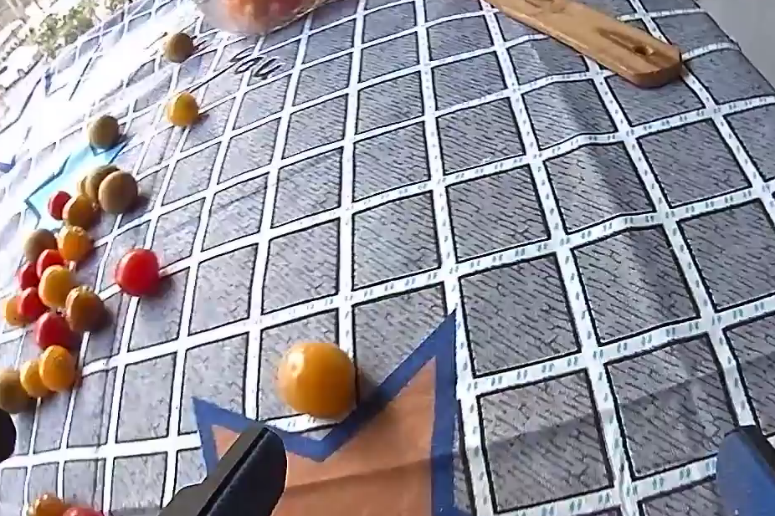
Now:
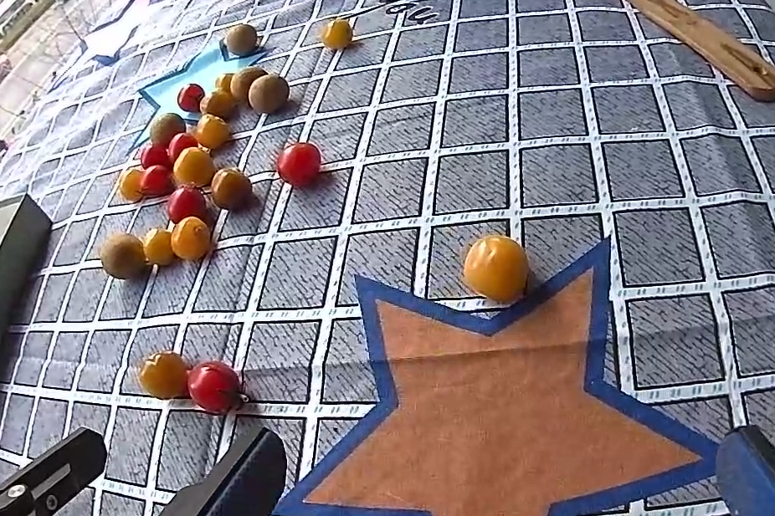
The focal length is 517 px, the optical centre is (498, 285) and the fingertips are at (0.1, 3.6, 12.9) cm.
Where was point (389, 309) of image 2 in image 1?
[224, 435]
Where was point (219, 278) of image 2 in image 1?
[85, 409]
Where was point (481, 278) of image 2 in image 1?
[296, 395]
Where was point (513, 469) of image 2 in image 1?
out of view
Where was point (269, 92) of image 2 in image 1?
[117, 191]
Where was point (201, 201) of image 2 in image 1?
[64, 325]
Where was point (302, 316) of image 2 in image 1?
[152, 448]
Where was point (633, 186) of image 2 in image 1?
[485, 237]
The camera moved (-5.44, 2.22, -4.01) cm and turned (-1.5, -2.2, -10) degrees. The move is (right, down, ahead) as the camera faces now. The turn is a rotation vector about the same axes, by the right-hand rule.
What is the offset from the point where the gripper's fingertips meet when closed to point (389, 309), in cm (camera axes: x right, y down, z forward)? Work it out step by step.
In image 1: (224, 435)
Lens distortion: too large to triangulate
Depth by eye: about 20.4 cm
Right of the camera = (x - centre x) * depth / focal length = (389 - 498) * 20.4 / 517 = -4.3 cm
Down from the camera = (y - centre y) * depth / focal length = (309 - 285) * 20.4 / 517 = 0.9 cm
From the fingertips = (right, down, depth) - fingertips = (-4.3, 0.9, 20.4) - (0.1, 3.6, 12.9) = (-4.4, -2.7, 7.5) cm
Would the fingertips close on that exact spot? no
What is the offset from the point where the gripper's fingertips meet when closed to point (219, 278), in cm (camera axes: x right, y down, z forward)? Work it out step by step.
In image 1: (85, 409)
Lens distortion: too large to triangulate
Depth by eye: about 22.2 cm
Right of the camera: about -13.4 cm
Down from the camera: about -0.3 cm
From the fingertips = (right, down, depth) - fingertips = (-13.4, -0.3, 22.2) - (0.1, 3.6, 12.9) = (-13.5, -3.9, 9.3) cm
Would the fingertips close on that exact spot? no
